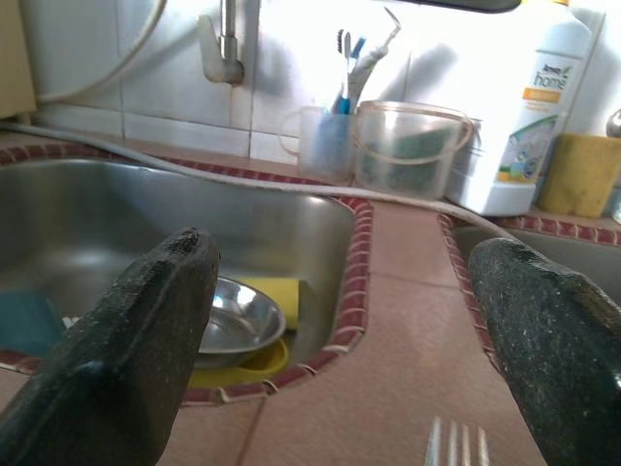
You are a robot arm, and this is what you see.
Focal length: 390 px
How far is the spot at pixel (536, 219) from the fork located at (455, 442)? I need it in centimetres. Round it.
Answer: 36 cm
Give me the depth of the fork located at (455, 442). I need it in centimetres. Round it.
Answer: 15 cm
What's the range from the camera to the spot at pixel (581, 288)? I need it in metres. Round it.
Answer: 0.07 m
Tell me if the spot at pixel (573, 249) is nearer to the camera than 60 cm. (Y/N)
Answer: Y
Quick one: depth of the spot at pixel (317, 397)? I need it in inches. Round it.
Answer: 6 in
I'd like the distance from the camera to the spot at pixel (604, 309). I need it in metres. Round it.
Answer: 0.06 m
